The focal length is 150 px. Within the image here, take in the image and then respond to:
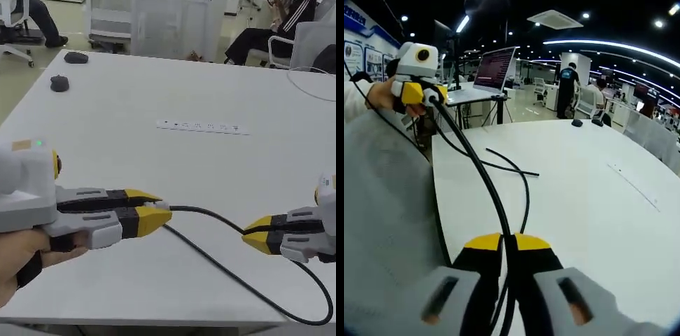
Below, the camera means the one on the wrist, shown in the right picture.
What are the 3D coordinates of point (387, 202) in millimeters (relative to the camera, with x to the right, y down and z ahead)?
(-211, 60, 183)

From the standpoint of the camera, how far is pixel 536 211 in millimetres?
310

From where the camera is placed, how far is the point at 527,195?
34.2 centimetres

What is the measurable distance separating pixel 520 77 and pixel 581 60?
2.667 meters

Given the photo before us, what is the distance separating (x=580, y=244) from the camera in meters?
0.243

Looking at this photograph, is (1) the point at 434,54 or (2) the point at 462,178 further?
(2) the point at 462,178

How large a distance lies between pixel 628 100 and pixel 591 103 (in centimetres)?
389.4

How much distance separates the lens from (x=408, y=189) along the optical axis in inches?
10.13

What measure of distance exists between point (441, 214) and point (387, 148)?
0.602ft

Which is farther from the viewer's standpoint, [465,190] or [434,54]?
[465,190]

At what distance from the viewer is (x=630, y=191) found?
1.230ft

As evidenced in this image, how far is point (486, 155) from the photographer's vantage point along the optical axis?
47.6cm

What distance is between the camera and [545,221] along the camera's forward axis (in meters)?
0.288

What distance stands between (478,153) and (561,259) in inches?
15.52

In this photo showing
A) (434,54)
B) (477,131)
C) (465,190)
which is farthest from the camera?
(477,131)

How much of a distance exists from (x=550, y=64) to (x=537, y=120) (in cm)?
368.1

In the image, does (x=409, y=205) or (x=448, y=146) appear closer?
(x=409, y=205)

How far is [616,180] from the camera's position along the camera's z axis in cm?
41.6

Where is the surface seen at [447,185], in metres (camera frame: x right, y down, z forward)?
(-0.162, 0.045, 0.351)

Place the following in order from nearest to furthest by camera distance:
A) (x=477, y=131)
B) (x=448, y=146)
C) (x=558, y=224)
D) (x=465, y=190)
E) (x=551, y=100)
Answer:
(x=558, y=224), (x=465, y=190), (x=448, y=146), (x=477, y=131), (x=551, y=100)

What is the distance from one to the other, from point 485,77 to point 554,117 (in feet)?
10.455

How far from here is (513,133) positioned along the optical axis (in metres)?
0.637

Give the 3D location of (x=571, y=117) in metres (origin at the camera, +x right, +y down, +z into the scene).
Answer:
(1.584, -1.340, 3.548)
